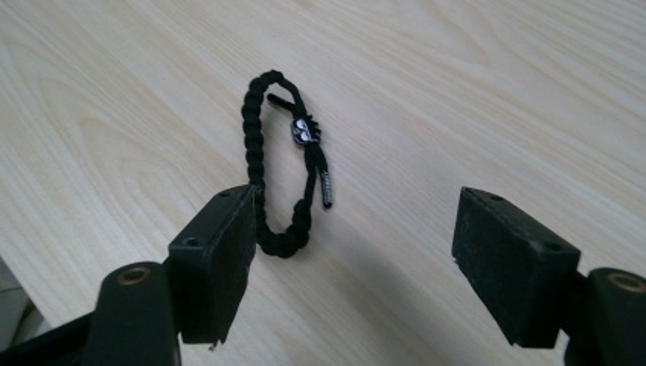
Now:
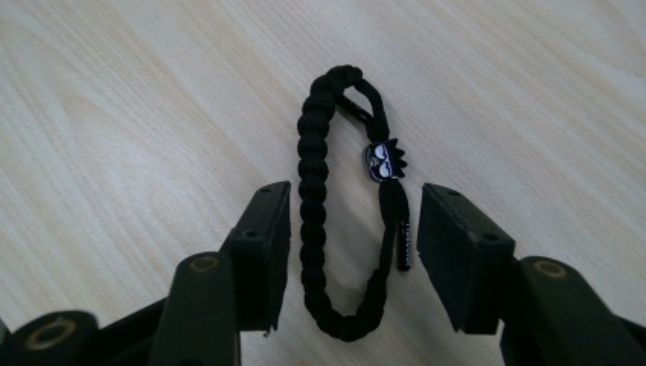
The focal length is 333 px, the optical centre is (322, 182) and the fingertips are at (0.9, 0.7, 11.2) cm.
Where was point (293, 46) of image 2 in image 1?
[240, 70]
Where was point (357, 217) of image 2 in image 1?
[291, 175]
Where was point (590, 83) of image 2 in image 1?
[448, 71]
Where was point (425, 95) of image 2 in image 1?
[334, 90]
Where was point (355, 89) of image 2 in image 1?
[279, 85]
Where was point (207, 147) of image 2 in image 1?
[182, 141]
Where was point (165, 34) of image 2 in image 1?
[153, 73]
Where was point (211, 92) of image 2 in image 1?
[185, 105]
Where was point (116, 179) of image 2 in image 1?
[116, 170]
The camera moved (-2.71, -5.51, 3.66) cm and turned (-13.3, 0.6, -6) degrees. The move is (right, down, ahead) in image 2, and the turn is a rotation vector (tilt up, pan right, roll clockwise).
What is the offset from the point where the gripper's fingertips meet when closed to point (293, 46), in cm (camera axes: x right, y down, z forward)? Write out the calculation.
Same point in image 1: (240, 70)
Lens distortion: small
With the camera's turn undone = (240, 70) rotated by (13.3, -0.6, 6) degrees = (244, -35)
Disparity in y = -35 − 46 = -81 px
Pixels from centre = -35 − 182 = -217 px
Depth = (focal length × move down − pixels from centre × move ahead) ÷ disparity = (333 × (-5.51) − (-217) × 3.66) ÷ (-81) = (-1834.83 − (-794.22)) ÷ (-81) = -1040.61 ÷ (-81) = 12.8 cm
Right of the camera = (x − centre x) × depth ÷ focal length = (293 − 322) × 12.8 ÷ 333 = -1.1 cm
Down from the camera = (y − centre y) × depth ÷ focal length = (46 − 182) × 12.8 ÷ 333 = -5.2 cm
Offset = (right, down, depth) − fingertips = (-1.1, -5.2, 12.8) − (0.9, 0.7, 11.2) = (-2.0, -5.9, 1.6) cm
Between the fingers? no
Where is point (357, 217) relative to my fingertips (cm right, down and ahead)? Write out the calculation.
Same point in image 1: (291, 175)
Lens distortion: small
With the camera's turn undone = (291, 175) rotated by (13.3, -0.6, 6) degrees = (291, 92)
Disparity in y = 92 − 217 = -125 px
Pixels from centre = 92 − 182 = -90 px
Depth = (focal length × move down − pixels from centre × move ahead) ÷ disparity = (333 × (-5.51) − (-90) × 3.66) ÷ (-125) = (-1834.83 − (-329.4)) ÷ (-125) = -1505.43 ÷ (-125) = 12.0 cm
Right of the camera = (x − centre x) × depth ÷ focal length = (357 − 322) × 12.0 ÷ 333 = 1.3 cm
Down from the camera = (y − centre y) × depth ÷ focal length = (217 − 182) × 12.0 ÷ 333 = 1.3 cm
Offset = (right, down, depth) − fingertips = (1.3, 1.3, 12.0) − (0.9, 0.7, 11.2) = (0.4, 0.6, 0.8) cm
Between the fingers? maybe
